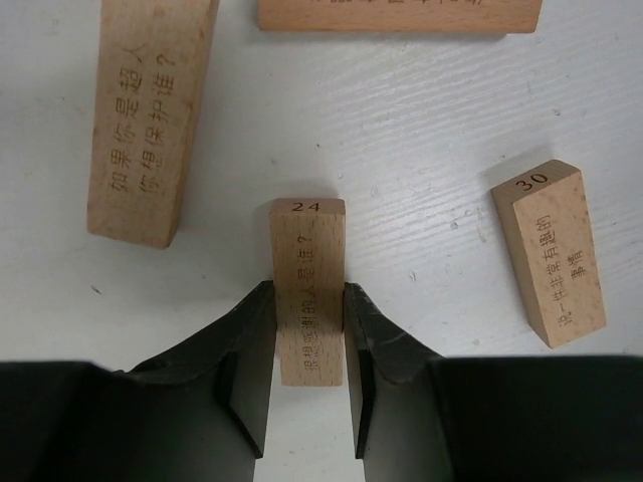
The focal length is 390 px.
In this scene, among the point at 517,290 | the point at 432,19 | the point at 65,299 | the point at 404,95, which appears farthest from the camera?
the point at 517,290

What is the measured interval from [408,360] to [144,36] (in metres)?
0.10

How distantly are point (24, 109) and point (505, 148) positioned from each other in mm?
151

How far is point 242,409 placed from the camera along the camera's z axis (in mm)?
83

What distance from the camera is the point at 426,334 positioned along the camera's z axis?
17.0cm

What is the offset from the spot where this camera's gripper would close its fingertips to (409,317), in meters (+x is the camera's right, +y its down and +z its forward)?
(0.041, 0.014, 0.015)

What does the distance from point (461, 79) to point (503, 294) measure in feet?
0.29

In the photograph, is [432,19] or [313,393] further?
[313,393]

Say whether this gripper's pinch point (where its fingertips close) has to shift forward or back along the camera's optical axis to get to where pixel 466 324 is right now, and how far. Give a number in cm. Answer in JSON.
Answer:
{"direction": "forward", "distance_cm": 2.1}

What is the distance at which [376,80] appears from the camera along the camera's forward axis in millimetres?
120

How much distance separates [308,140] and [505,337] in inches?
4.93

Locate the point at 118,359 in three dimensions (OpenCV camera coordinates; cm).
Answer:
(-8.4, 4.6, 15.9)

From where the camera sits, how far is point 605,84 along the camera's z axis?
12.8 cm

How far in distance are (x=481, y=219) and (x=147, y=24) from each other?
0.402 ft

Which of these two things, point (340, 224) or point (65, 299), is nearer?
point (340, 224)

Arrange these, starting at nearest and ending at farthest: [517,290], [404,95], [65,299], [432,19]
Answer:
[432,19], [404,95], [65,299], [517,290]

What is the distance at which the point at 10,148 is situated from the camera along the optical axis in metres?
0.12

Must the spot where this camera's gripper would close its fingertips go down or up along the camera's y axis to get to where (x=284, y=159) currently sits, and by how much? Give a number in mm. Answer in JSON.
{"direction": "up", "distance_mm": 45}

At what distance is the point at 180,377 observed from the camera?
0.205 ft

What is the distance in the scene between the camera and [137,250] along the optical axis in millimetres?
137

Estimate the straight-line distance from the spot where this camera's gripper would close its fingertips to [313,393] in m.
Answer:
0.06

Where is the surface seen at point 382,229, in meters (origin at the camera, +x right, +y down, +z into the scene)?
(0.021, -0.006, 0.144)

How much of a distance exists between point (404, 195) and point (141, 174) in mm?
85

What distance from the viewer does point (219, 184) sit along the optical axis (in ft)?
0.42

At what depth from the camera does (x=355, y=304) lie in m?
0.12

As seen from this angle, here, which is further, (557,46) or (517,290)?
(517,290)

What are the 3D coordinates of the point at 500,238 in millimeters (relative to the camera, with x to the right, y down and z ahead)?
(68, -3, 151)
